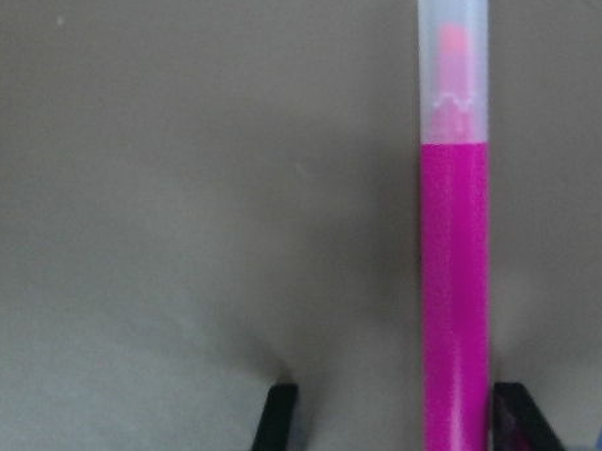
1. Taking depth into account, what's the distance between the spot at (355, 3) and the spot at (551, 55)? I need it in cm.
4.9
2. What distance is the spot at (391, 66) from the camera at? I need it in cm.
14.1
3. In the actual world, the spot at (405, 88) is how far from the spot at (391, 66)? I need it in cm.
0.6
